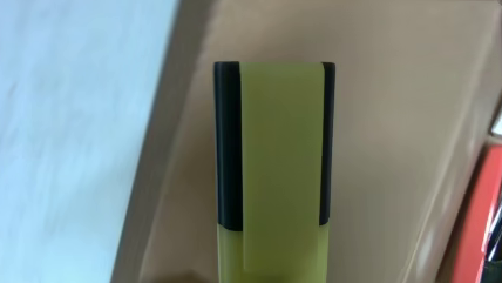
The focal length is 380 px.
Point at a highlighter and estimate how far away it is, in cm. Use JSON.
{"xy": [272, 96], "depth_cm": 7.1}
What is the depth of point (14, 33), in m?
0.320
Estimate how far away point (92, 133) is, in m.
0.396
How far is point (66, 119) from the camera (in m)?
0.372
